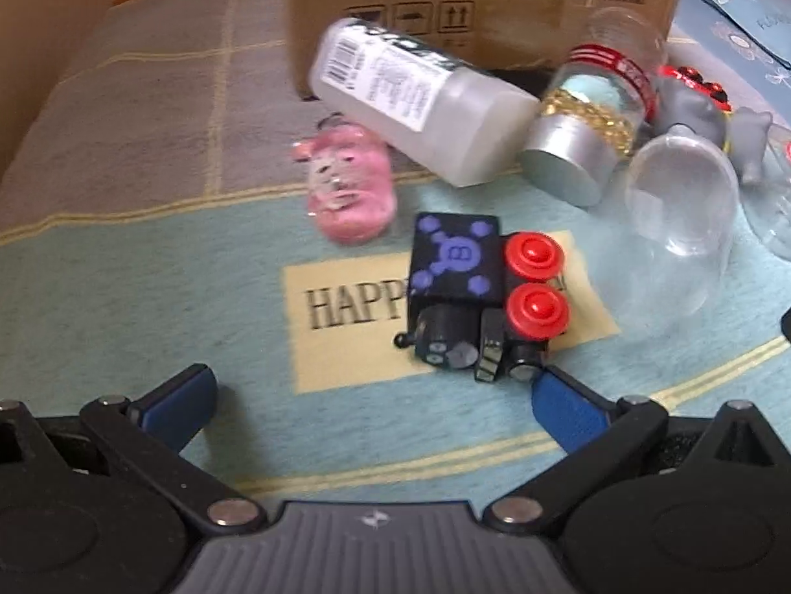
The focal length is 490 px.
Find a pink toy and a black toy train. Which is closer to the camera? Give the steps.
Pink toy: pixel (353, 201), depth ≈ 18.3 cm
Black toy train: pixel (486, 310), depth ≈ 14.3 cm
Depths: 14.3 < 18.3
Closer: black toy train
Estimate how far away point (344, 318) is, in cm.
16.9
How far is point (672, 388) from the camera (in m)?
0.149
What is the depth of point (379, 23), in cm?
22.5
